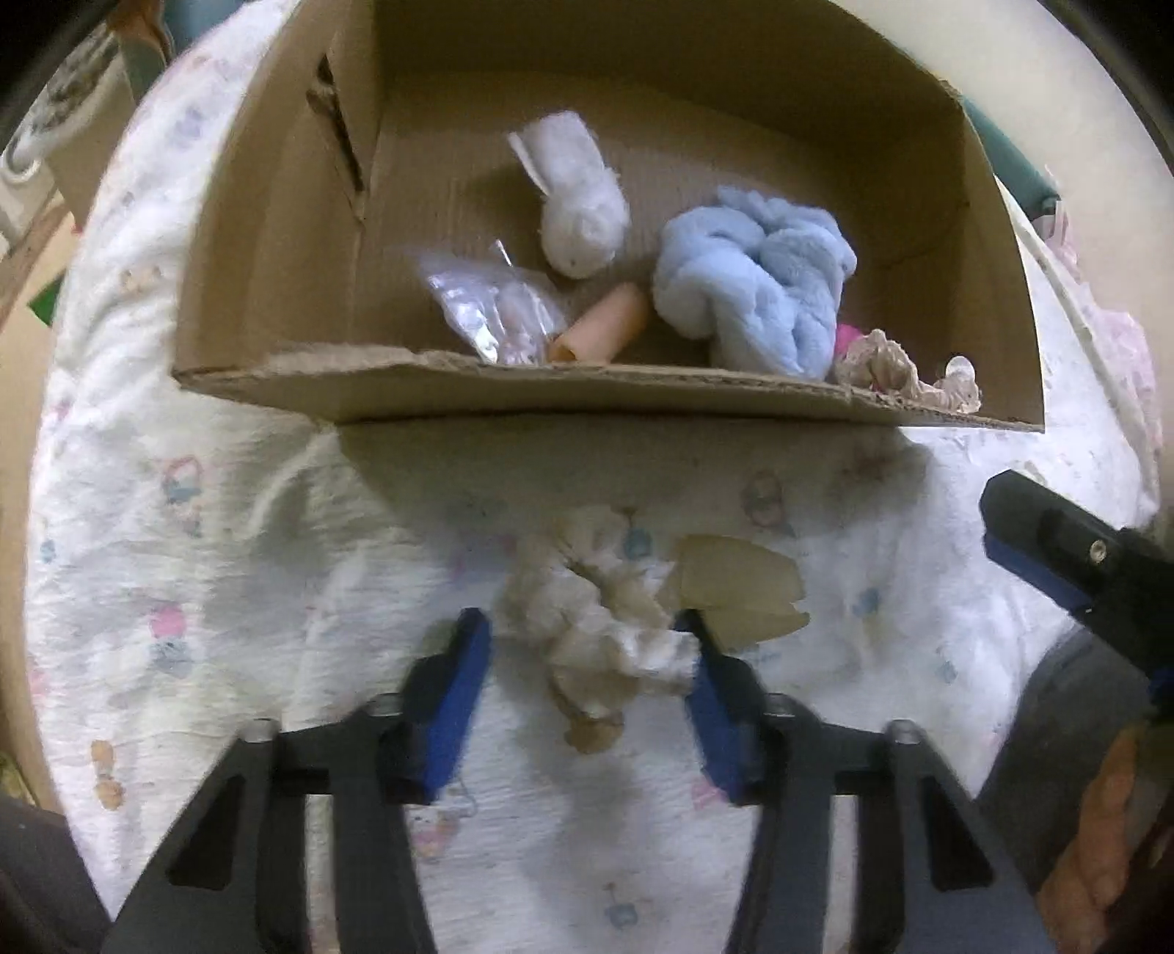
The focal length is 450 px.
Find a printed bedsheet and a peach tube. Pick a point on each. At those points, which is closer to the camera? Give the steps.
Printed bedsheet: pixel (221, 588), depth ≈ 10.4 cm
Peach tube: pixel (602, 335), depth ≈ 13.7 cm
Compare the depths: 10.4 < 13.7
Answer: printed bedsheet
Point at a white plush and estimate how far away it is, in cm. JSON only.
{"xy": [580, 199], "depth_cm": 13.2}
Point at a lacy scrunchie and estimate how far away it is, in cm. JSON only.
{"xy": [896, 368], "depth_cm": 11.4}
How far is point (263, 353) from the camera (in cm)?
7.3
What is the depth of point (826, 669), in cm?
14.6
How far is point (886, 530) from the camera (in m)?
0.168
